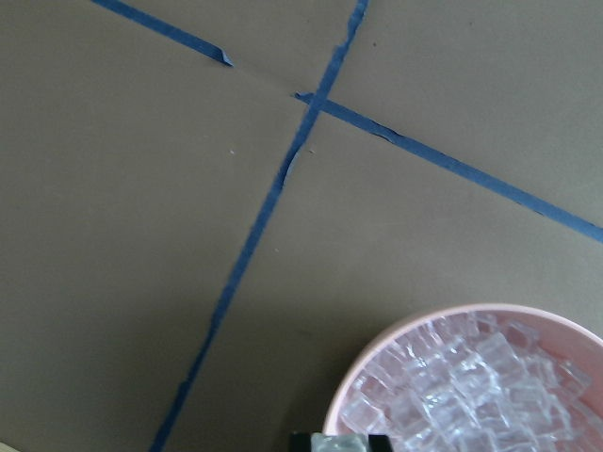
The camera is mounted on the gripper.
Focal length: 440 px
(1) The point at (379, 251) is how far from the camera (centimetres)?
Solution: 34.8 cm.
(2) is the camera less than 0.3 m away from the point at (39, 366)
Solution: No.
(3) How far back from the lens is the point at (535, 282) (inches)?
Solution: 13.4 in.
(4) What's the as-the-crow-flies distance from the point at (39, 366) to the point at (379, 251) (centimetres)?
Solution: 30.9 cm.
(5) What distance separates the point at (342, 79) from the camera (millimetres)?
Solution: 342 mm.
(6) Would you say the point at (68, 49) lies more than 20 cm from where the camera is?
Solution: Yes.
